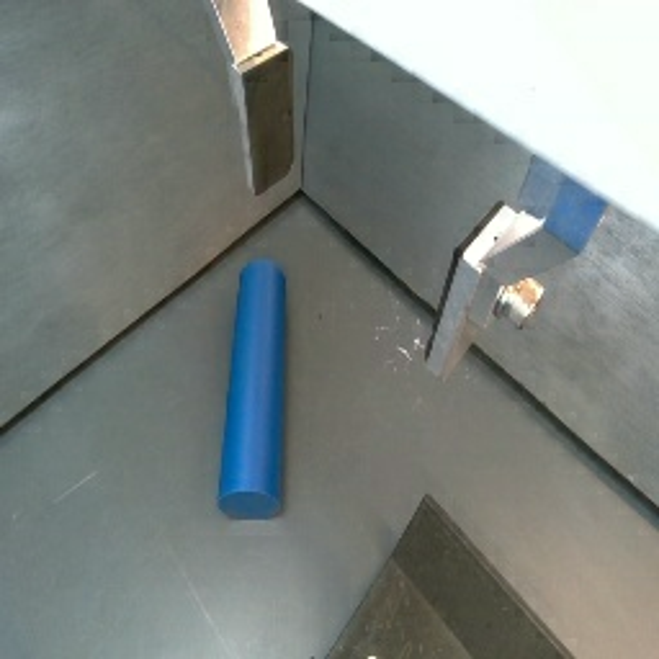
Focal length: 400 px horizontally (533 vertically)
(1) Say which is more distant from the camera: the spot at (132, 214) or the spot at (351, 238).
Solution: The spot at (351, 238)
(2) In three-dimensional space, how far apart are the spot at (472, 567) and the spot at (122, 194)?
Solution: Roughly 33.3 centimeters
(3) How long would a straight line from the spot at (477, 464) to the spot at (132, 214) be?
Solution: Roughly 31.5 centimeters
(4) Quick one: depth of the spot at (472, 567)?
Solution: Roughly 23.2 centimeters
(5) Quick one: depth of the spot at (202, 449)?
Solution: Roughly 30.0 centimeters
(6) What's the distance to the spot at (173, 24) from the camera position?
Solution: Roughly 34.9 centimeters
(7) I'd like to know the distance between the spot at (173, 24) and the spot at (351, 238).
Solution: Roughly 21.4 centimeters
